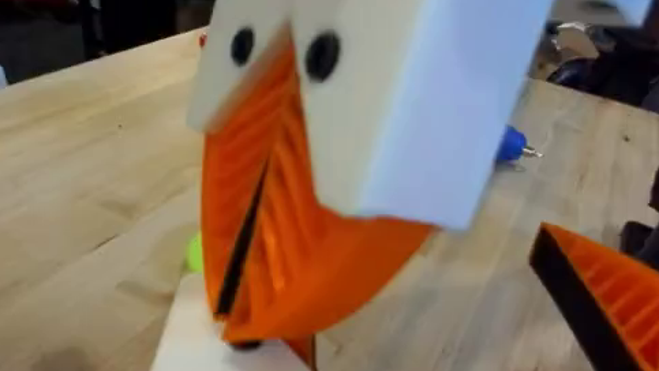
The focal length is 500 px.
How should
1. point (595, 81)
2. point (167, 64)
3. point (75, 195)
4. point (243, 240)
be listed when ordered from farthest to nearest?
point (595, 81) → point (167, 64) → point (75, 195) → point (243, 240)

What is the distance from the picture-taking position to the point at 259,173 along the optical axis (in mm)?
153

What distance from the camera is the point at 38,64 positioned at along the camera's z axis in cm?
268.7

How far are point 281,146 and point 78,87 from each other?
1.949 ft

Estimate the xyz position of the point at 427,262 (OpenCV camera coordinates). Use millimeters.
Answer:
(87, 69, 443)

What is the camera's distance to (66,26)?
3.254 meters

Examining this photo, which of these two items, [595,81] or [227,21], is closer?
[227,21]

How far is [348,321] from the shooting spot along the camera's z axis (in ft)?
1.223

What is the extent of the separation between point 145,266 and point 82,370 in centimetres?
10.0

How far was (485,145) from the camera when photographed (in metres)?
0.111

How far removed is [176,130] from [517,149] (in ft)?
1.315

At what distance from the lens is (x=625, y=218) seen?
1.820 feet

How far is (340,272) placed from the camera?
0.123 meters

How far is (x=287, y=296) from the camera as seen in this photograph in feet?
0.425

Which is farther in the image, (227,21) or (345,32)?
(227,21)

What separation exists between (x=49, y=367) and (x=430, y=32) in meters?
0.320

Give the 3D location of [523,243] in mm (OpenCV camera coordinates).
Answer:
(188, 57, 490)

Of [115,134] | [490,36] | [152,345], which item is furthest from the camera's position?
[115,134]

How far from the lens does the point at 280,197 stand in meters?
0.135

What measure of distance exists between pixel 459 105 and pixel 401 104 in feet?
0.044

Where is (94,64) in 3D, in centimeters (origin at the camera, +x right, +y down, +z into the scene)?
(-33.0, -17.0, 69.6)

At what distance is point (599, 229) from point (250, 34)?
495 millimetres
